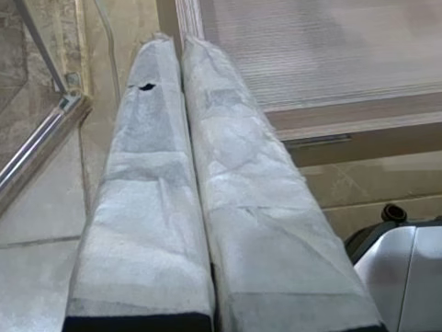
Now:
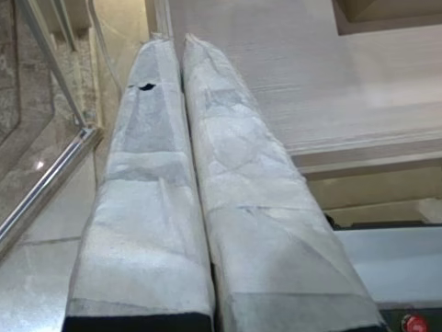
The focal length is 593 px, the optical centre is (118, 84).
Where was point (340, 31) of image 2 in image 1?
out of view
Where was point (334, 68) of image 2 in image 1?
out of view
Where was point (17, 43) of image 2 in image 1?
out of view
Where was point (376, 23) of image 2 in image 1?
out of view
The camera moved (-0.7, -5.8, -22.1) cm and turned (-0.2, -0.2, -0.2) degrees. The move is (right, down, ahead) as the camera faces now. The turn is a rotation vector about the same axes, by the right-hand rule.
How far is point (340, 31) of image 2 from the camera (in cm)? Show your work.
Match in image 1: out of view, so can't triangulate
Estimated depth ≈ 76.6 cm
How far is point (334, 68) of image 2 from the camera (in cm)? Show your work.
Match in image 1: out of view, so can't triangulate
Estimated depth ≈ 75.6 cm
